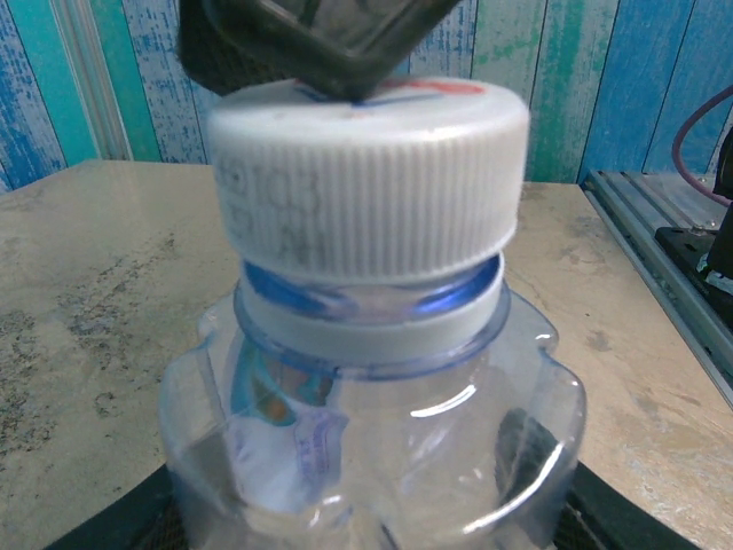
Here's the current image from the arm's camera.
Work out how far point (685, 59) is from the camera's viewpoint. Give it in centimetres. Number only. 53.4
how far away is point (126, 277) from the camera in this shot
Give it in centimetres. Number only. 37.6
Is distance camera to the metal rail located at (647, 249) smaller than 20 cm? no
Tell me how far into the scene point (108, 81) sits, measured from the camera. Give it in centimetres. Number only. 67.1
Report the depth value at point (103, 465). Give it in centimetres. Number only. 22.0
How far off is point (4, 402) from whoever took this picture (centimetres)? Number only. 25.6
